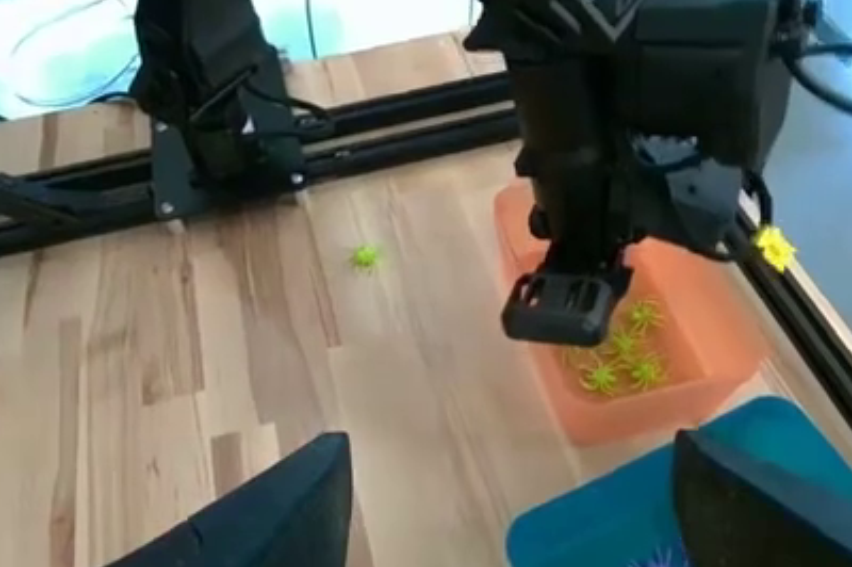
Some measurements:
If someone slid the orange bin seen at (701,342) over to the teal bin seen at (593,544), would it travel up or down in the frame? -> Down
Looking at this image, is the orange bin seen at (701,342) to the left of the gripper? (Y/N) -> N
In the photo, does the teal bin seen at (593,544) sit to the right or to the left of the fingertips? -> Right
